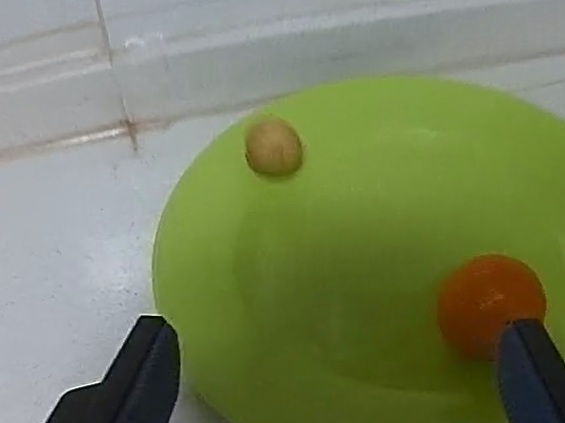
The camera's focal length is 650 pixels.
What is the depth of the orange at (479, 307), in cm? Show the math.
Physical span ~ 4.1 cm
Opposite edges: (442, 337), (530, 268)
Apparent span = sqrt((530 - 442)**2 + (337 - 268)**2) = 112 px
Distance from the camera = focal length * physical span / apparent span = 650 * 4.1 / 112 = 23.8 cm
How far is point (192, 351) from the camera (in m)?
0.227
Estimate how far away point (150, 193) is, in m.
0.315
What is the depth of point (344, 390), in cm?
22.6
